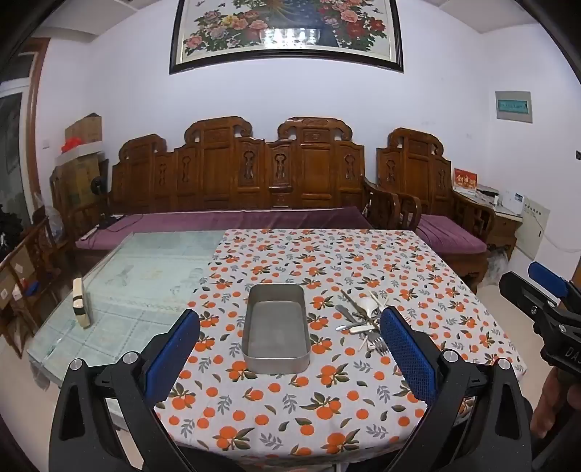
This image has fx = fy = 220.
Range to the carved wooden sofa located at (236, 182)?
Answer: That's 1495 millimeters.
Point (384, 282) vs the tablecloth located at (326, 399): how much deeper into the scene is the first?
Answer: I'd say 292 millimeters.
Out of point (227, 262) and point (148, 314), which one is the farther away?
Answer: Point (227, 262) is further away.
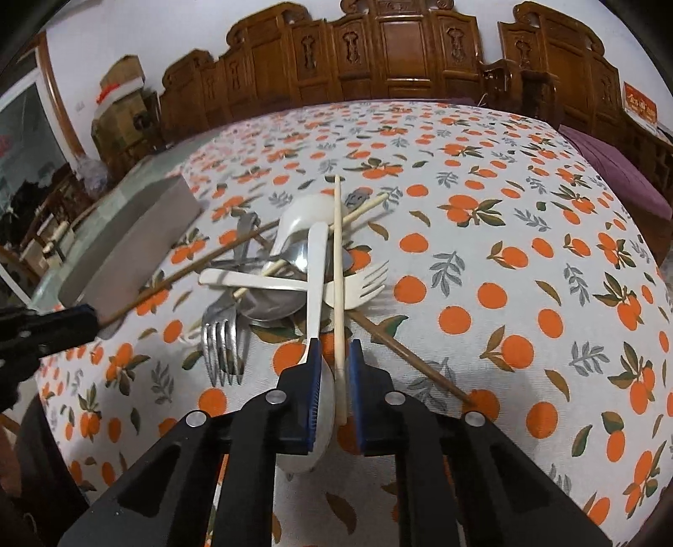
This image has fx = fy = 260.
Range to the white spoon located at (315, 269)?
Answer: That's 159 millimeters.
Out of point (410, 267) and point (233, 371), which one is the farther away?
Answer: Point (410, 267) is further away.
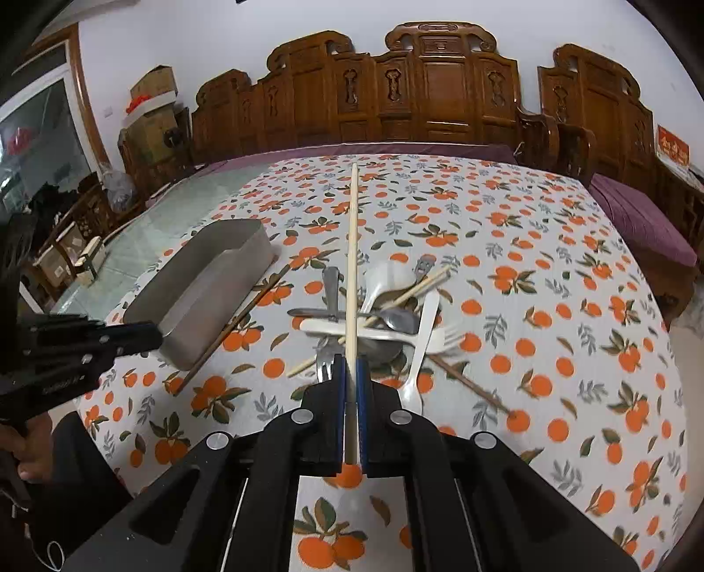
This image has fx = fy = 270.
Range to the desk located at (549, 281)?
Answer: That's 252 millimeters.
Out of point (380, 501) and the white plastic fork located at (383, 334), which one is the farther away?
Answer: The white plastic fork located at (383, 334) is further away.
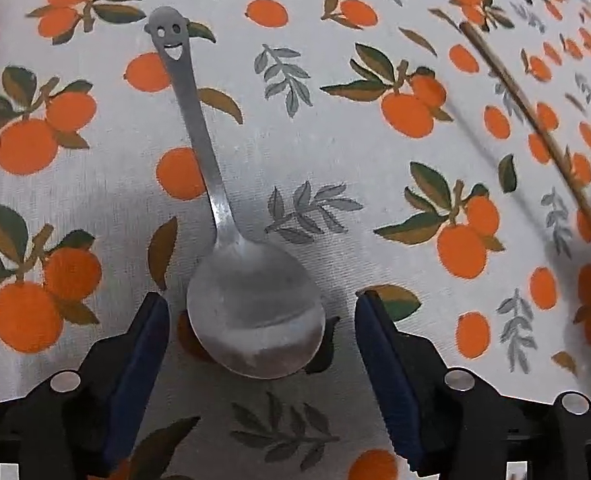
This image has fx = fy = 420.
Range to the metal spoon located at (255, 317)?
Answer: That's 129 millimeters.
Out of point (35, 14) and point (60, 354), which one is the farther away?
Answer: Point (35, 14) is further away.
